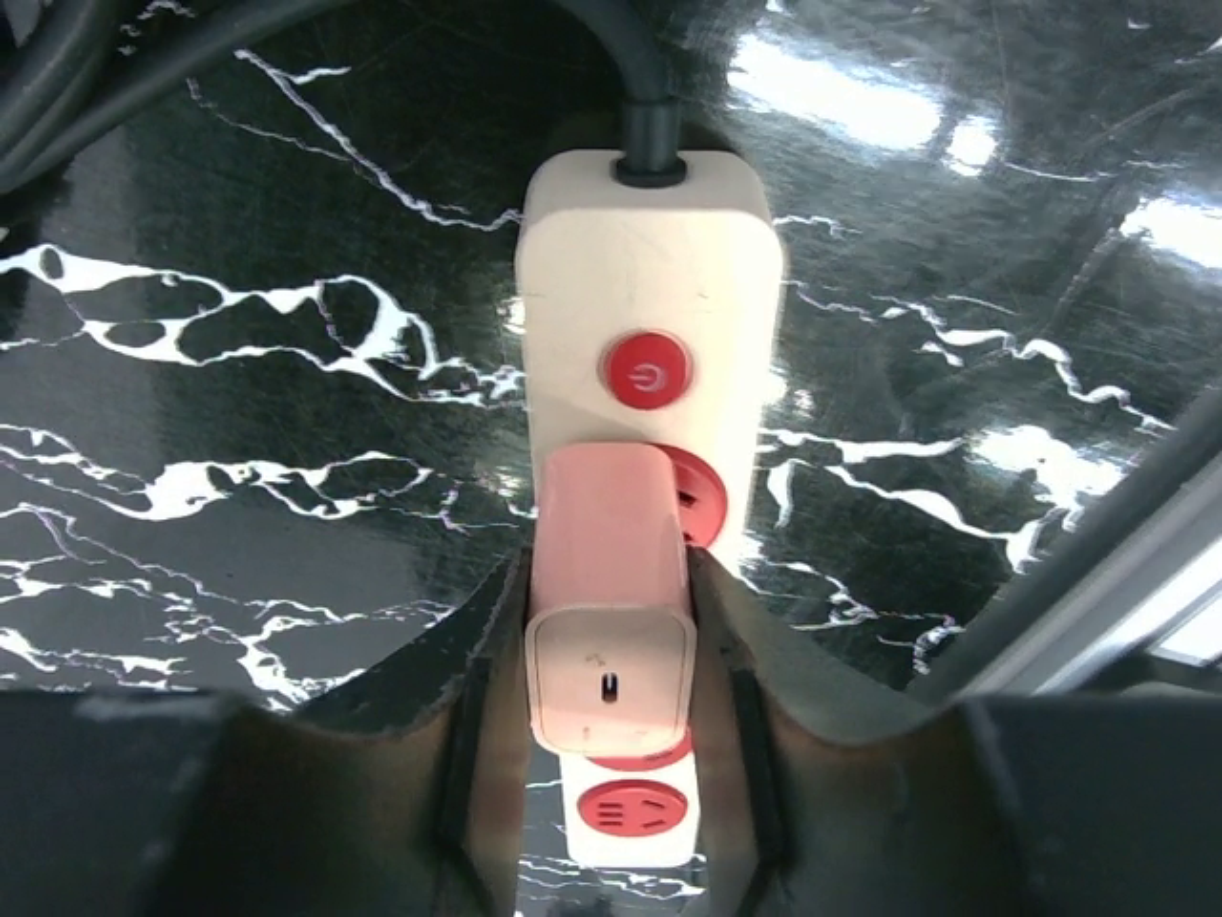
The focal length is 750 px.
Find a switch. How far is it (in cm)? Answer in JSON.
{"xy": [648, 373], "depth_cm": 13.7}
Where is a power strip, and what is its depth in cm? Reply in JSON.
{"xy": [650, 237], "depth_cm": 12.2}
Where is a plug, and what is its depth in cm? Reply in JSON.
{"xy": [608, 602], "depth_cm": 12.0}
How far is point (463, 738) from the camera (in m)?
0.074
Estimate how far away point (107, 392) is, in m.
0.177
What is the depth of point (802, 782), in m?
0.052
